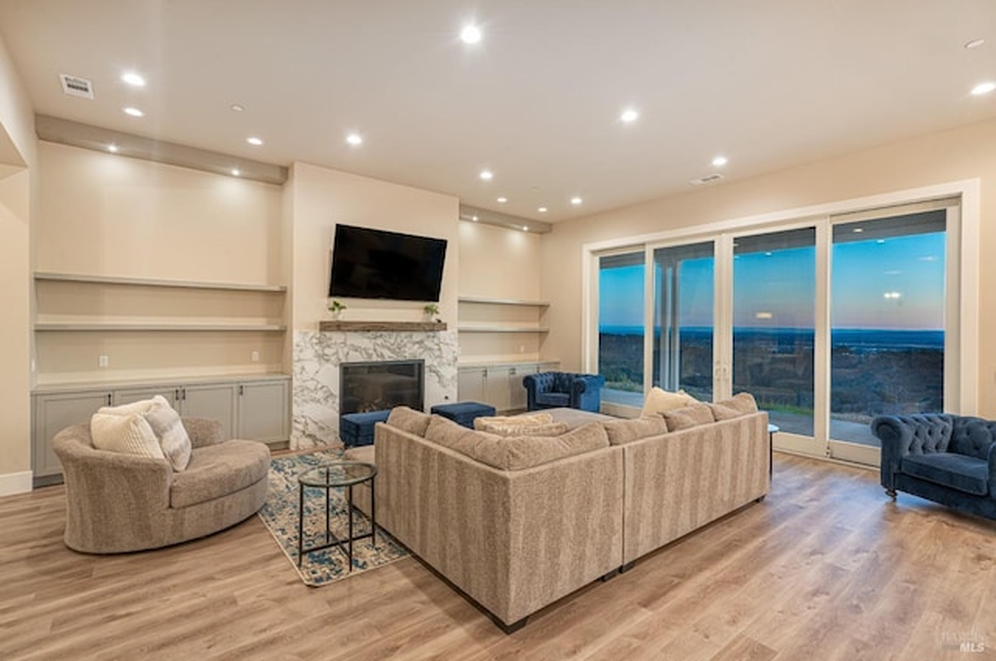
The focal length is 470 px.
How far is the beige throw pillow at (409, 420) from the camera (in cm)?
314.4
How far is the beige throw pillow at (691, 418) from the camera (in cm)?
338.3
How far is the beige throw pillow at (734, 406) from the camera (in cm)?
381.2
